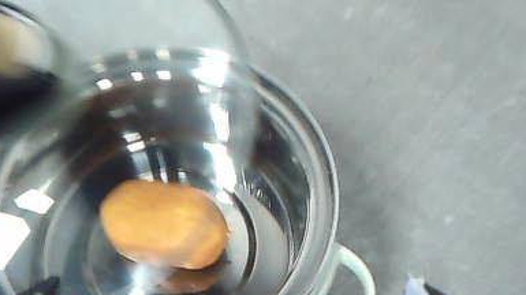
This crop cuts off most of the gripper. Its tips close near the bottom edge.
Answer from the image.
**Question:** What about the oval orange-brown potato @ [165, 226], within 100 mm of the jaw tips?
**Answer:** nope

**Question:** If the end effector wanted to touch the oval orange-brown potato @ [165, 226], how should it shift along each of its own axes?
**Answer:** left: 46 mm, down: 111 mm, forward: 258 mm

